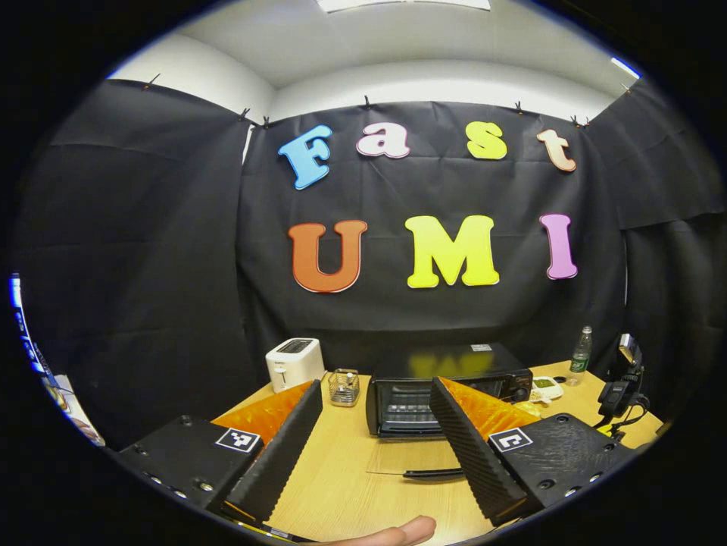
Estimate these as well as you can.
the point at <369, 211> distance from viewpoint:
32.7 in
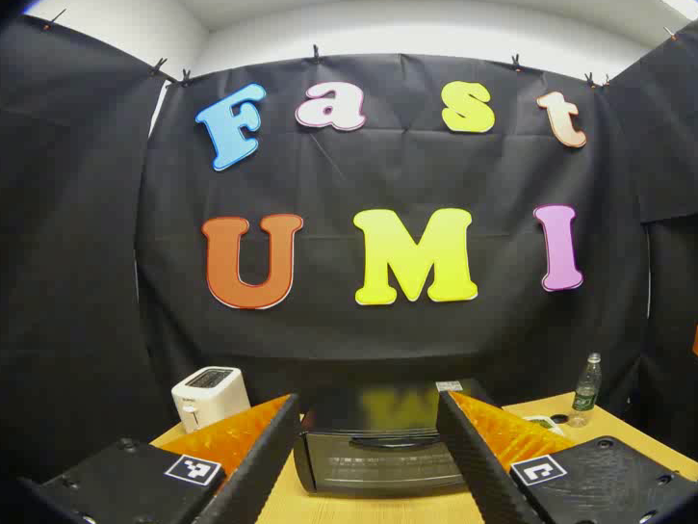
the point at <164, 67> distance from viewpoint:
31.2 in
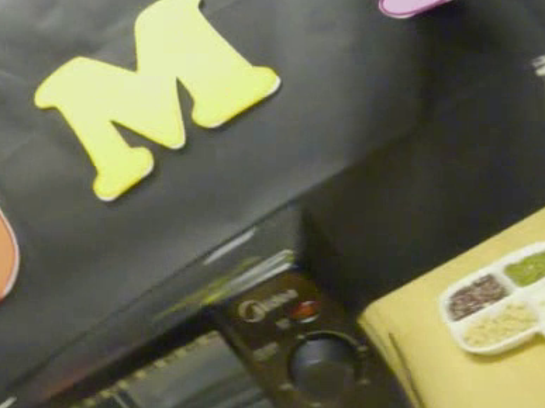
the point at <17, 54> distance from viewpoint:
29.2 in
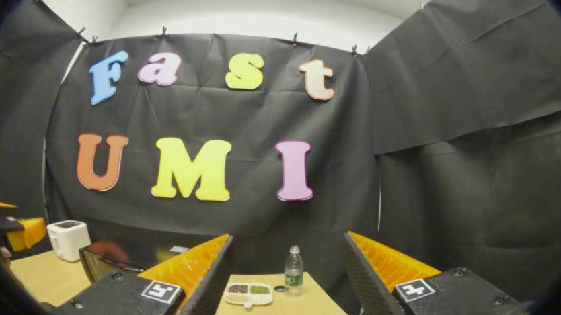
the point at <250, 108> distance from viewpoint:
42.5 in
